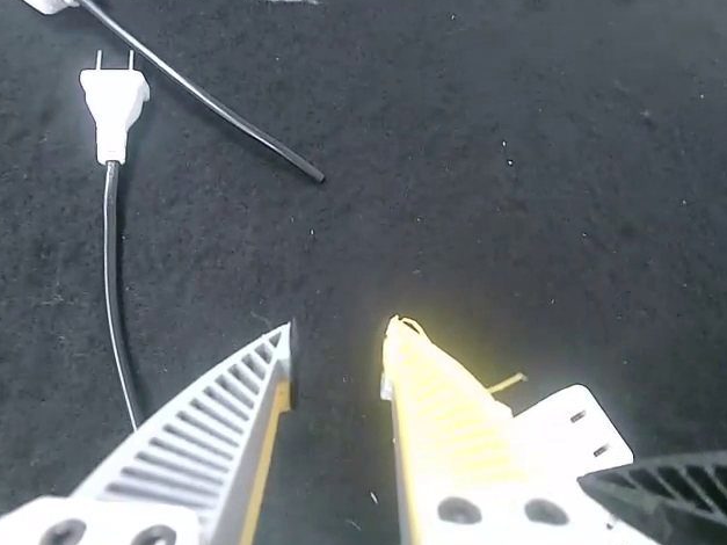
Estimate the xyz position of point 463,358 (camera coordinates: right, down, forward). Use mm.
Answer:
(37, 32, 197)

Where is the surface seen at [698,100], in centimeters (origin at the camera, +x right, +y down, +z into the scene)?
(17.5, -9.0, 28.0)

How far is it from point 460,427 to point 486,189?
0.160 m

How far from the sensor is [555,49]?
0.278 m

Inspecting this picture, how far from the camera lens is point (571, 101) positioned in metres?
0.263

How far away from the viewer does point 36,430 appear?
162mm

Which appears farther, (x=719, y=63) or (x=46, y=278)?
(x=719, y=63)

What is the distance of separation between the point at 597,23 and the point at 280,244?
0.223 metres

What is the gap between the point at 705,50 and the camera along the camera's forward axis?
0.299 meters

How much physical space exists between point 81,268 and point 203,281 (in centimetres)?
4.2

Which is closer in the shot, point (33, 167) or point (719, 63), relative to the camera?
point (33, 167)

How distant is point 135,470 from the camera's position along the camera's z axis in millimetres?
81

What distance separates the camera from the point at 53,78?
0.215 metres

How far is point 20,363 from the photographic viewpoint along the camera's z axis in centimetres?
16.9

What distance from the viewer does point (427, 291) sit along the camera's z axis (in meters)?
0.206

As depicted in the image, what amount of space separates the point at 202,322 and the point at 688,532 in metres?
0.148

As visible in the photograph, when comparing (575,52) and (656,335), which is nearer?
(656,335)
